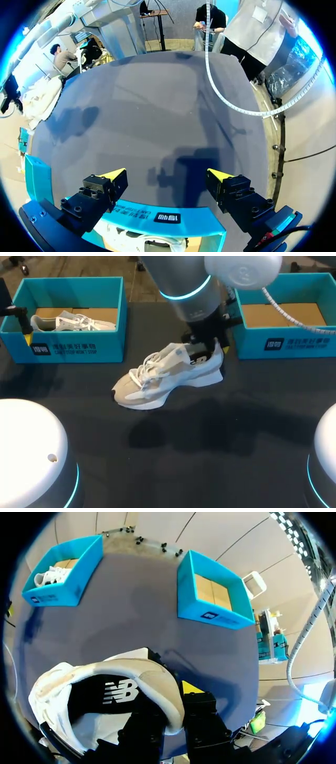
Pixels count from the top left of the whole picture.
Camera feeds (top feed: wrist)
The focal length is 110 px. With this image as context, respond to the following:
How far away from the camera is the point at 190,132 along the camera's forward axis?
0.320 metres

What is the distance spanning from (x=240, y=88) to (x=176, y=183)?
420mm

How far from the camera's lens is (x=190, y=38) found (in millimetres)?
1651

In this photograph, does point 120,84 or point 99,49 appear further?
point 99,49

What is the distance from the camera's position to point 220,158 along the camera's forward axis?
0.285 meters

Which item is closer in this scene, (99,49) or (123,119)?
(123,119)

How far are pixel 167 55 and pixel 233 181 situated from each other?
550 millimetres

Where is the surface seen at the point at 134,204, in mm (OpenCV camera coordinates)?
(-92, 215, 251)

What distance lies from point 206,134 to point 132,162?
23.7 centimetres

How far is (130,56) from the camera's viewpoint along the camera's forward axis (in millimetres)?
481

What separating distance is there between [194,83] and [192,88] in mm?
29

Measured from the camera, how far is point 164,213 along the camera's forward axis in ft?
0.685

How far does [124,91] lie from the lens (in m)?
0.398

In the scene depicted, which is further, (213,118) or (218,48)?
(218,48)

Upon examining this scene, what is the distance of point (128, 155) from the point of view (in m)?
0.315

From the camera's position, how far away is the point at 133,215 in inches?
7.28

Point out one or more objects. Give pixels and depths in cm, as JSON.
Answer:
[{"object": "box wall", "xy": [168, 217], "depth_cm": 19.0}]

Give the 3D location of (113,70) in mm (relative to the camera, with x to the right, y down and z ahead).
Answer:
(-269, -288, 458)
